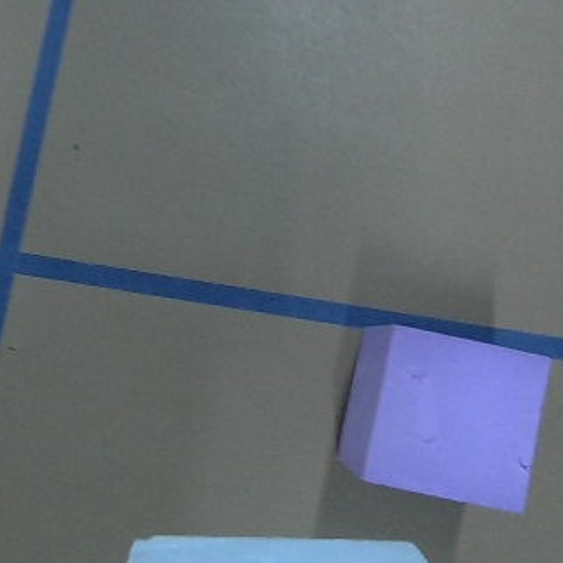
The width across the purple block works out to 74 mm.
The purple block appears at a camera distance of 302 mm.
